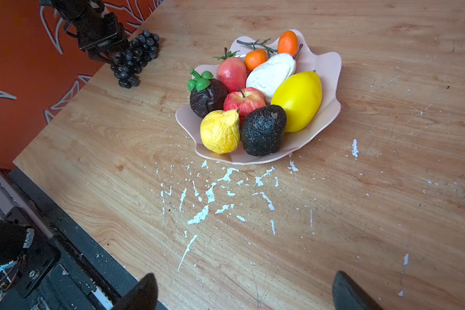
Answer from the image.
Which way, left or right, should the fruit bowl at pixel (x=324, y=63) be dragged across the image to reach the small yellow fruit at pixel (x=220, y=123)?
left
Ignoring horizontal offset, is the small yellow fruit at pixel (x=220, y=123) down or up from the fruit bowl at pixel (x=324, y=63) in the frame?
down
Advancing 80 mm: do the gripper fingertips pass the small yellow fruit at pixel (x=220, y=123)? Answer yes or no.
no
